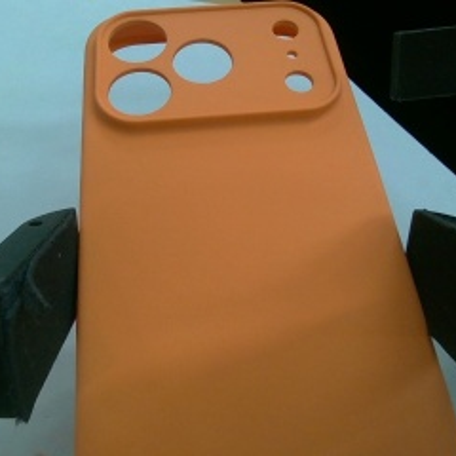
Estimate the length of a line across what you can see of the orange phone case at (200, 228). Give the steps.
Physical size ≈ 6.5 cm
Edges: (82, 228), (394, 228)
Apparent size = 394 - 82 = 312 px
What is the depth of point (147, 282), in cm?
8.0
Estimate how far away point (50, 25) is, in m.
0.284
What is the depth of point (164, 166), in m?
0.091
